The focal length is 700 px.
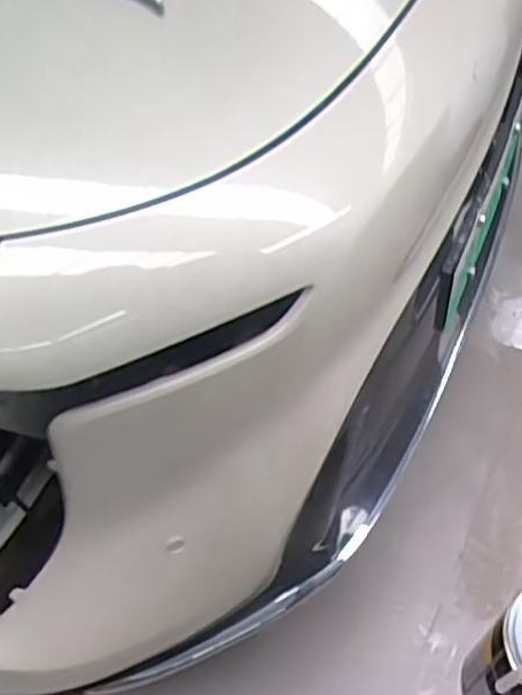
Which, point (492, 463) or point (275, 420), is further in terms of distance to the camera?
point (492, 463)

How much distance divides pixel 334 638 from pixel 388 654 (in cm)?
9.9

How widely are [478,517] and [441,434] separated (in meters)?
0.177

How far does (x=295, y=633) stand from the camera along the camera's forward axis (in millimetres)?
1244

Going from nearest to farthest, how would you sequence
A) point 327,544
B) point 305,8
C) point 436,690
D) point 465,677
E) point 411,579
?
point 465,677, point 327,544, point 436,690, point 411,579, point 305,8

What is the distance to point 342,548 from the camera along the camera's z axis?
1.059 m

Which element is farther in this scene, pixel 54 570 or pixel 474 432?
pixel 474 432

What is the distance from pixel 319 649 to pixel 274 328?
2.600 ft

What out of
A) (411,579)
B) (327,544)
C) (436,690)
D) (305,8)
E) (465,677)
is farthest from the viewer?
(305,8)

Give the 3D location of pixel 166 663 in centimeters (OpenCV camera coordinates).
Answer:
(-13.2, 44.3, 97.1)

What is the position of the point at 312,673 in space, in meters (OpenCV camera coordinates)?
(0.091, 0.575, 1.209)

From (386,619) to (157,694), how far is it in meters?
0.421

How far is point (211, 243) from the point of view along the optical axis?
31.13 inches

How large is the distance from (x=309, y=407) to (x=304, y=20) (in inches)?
35.74

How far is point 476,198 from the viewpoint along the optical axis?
1.001 meters

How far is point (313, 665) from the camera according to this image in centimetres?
121.6

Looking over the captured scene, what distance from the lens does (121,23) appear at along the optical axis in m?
1.232

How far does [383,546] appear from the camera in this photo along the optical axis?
1.314m

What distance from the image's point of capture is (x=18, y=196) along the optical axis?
78.9 centimetres

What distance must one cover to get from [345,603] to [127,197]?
848mm

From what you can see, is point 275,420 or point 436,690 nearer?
point 275,420

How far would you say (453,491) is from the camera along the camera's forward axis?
1.326 m

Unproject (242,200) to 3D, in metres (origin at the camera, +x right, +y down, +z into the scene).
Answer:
(-0.020, -0.166, 0.808)
